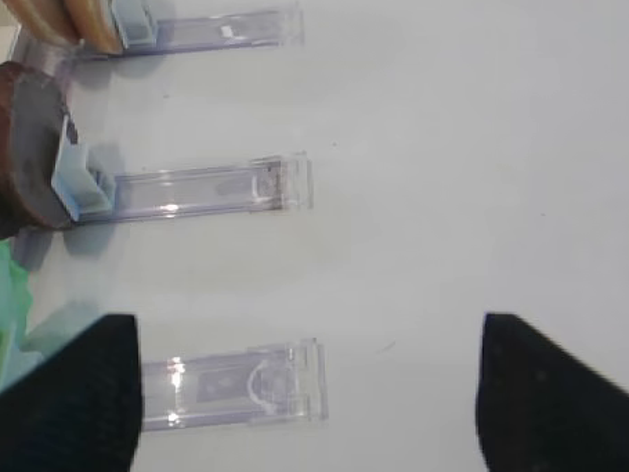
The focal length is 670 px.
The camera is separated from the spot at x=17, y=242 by 39.5 cm.
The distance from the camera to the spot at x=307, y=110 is 44.3 cm.
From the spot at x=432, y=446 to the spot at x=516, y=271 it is 10.6 cm.
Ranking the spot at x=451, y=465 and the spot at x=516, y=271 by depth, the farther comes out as the spot at x=516, y=271.
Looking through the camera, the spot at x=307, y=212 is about 39.6 cm away.
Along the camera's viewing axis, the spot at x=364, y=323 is 35.4 cm out.
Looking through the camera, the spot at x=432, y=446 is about 31.6 cm away.
